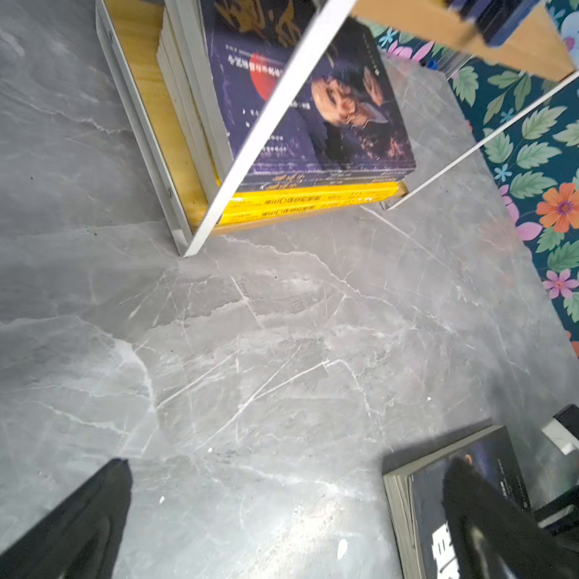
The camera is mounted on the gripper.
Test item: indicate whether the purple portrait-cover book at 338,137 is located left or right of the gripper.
right
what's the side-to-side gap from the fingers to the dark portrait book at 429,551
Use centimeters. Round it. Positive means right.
+12
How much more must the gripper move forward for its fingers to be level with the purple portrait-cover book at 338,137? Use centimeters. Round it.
23
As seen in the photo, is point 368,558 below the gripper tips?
yes
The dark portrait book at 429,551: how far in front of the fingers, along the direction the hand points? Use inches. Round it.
4
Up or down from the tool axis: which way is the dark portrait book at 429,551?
down
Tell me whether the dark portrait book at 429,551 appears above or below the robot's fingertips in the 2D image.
below
